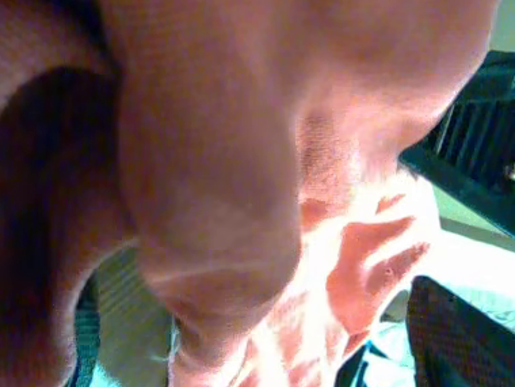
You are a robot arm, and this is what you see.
As far as I can tell, the orange-red cloth @ (224, 103) is 0.069 meters from the camera.
The left-right offset of the orange-red cloth @ (224, 103) with respect to the end effector is 0.004 meters to the left.
Judging by the wrist camera, the tool tip reaches alignment with the orange-red cloth @ (224, 103) by moving up.
